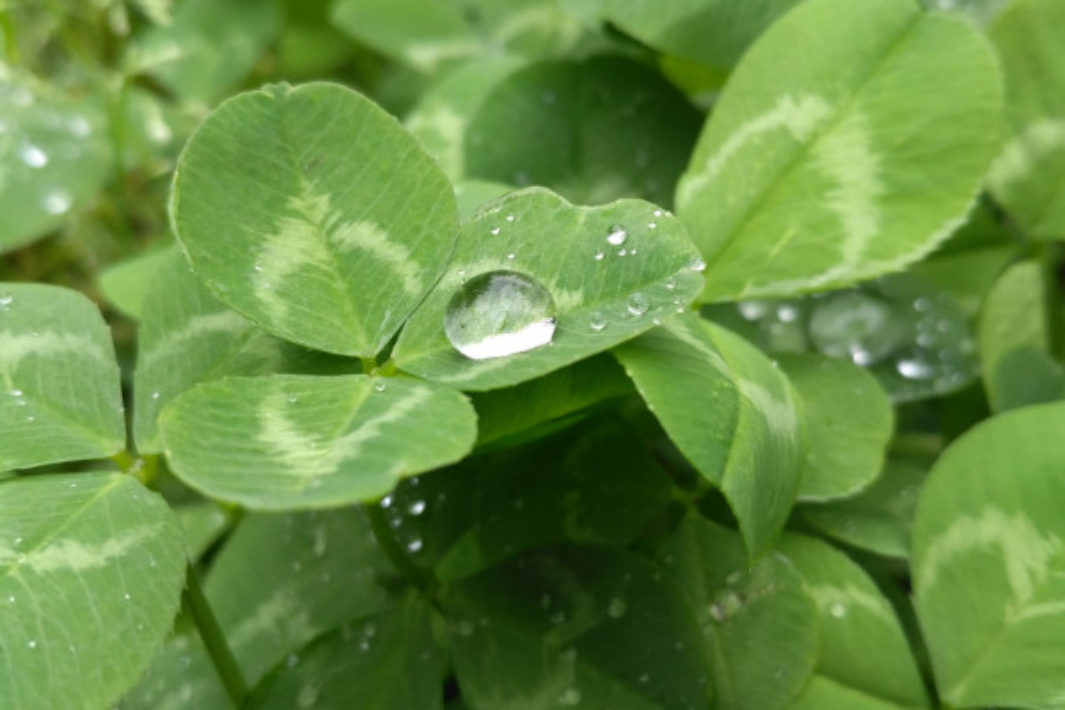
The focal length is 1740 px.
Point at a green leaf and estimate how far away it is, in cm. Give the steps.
Position in the image: (313, 439)
Opposite edges: (167, 446), (473, 428)
Size in pixels = √((473 − 167)² + (446 − 428)²) = 307 px
Physical size ≈ 1.7 cm
Depth = focal length × physical size ÷ size in pixels = 1740 × 1.7 ÷ 307 = 9.6 cm
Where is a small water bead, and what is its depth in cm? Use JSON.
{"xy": [499, 316], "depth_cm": 10.9}
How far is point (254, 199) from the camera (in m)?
0.11
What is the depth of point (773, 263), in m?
0.13
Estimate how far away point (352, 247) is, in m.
0.11
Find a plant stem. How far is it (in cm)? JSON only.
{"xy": [394, 549], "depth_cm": 11.8}
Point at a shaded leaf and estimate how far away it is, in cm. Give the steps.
Position in the image: (725, 418)
Opposite edges: (664, 323), (787, 517)
Size in pixels = √((787 − 664)² + (517 − 323)²) = 230 px
Physical size ≈ 1.4 cm
Depth = focal length × physical size ÷ size in pixels = 1740 × 1.4 ÷ 230 = 10.6 cm
